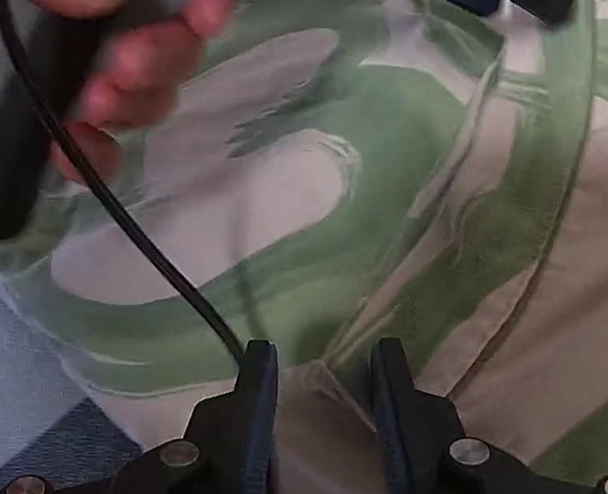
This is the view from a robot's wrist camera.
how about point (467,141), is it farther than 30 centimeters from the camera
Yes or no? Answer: no
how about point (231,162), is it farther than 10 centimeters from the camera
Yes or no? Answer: yes
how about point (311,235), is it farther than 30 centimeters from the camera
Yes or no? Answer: no
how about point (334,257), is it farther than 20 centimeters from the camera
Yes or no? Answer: no
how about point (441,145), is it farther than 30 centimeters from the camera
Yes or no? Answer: no
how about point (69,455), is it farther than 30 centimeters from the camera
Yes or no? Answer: no
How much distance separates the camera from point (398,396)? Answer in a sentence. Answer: The image puts point (398,396) at a depth of 9.8 centimeters.
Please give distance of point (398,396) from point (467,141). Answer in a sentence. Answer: distance from point (398,396) to point (467,141) is roughly 10.8 centimeters
